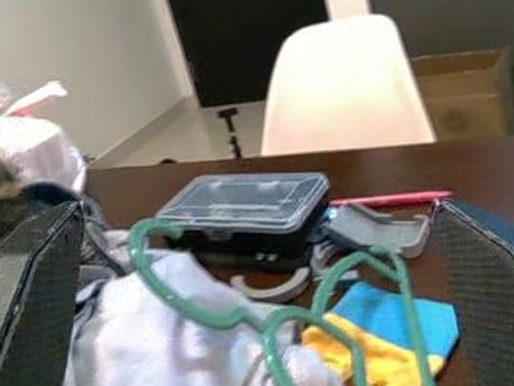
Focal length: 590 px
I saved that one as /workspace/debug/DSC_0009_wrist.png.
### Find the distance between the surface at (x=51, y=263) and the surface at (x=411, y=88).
100.4cm

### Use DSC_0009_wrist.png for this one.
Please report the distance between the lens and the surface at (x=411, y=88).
102.7cm

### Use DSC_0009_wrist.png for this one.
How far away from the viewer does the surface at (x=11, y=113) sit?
77.6cm

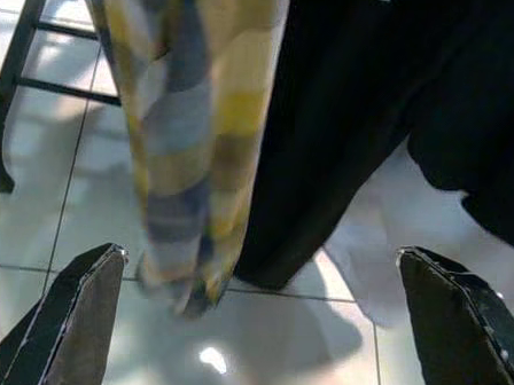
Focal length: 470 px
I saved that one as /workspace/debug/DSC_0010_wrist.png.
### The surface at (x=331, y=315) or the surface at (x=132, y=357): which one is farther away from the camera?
The surface at (x=331, y=315)

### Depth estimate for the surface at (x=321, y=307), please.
81.3cm

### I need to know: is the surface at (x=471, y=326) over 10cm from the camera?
No

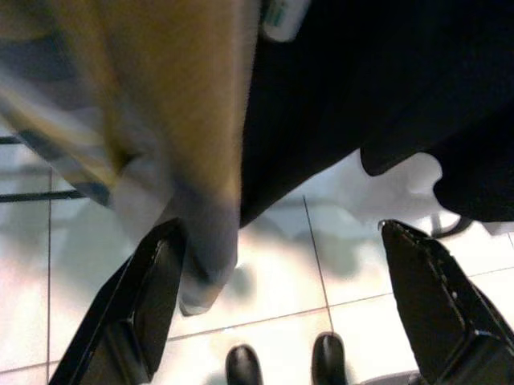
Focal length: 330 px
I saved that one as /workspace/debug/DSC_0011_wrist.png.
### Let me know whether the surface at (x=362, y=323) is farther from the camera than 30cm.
Yes

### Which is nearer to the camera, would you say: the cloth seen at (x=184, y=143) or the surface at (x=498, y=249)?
The cloth seen at (x=184, y=143)

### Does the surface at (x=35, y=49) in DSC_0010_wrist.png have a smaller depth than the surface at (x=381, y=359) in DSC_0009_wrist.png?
No

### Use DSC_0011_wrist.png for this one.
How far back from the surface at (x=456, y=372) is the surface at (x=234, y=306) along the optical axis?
58.3cm

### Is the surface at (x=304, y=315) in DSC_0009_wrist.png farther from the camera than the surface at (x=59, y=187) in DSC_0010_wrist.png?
No

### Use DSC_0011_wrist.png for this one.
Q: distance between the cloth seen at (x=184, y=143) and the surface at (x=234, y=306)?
62.7cm

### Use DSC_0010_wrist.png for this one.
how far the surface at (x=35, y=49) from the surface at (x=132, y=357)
61.2cm

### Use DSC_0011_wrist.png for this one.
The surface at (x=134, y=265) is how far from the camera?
8.0cm

